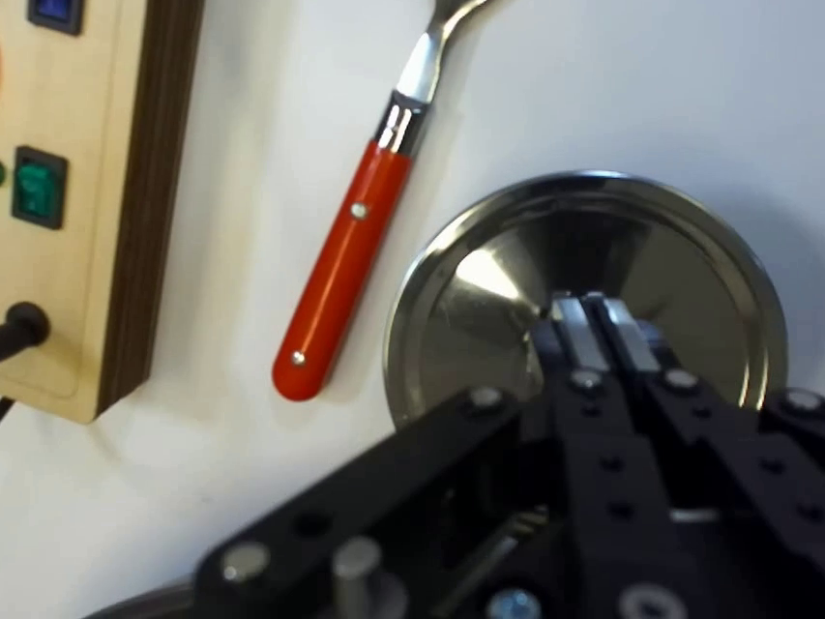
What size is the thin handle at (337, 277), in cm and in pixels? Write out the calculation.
Physical span ≈ 8.4 cm
Opposite edges: (289, 399), (389, 150)
Span in the image = √((389 − 289)² + (399 − 150)²) = 268 px
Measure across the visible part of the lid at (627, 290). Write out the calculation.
Physical span ≈ 9.3 cm
Opposite edges: (397, 303), (771, 283)
Span in the image = √((771 − 397)² + (303 − 283)²) = 375 px
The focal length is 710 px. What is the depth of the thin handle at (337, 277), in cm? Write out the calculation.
Depth = focal length × physical span / span in the image = 710 × 8.4 / 268 = 22.3 cm
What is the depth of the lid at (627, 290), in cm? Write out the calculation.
Depth = focal length × physical span / span in the image = 710 × 9.3 / 375 = 17.6 cm
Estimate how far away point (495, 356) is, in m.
0.187
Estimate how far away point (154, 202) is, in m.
0.220
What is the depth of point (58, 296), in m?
0.213
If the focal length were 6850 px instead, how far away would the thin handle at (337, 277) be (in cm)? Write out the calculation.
Depth = focal length × physical span / span in the image = 6850 × 8.4 / 268 = 214.7 cm
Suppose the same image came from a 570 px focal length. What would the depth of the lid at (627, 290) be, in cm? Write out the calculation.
Depth = focal length × physical span / span in the image = 570 × 9.3 / 375 = 14.1 cm
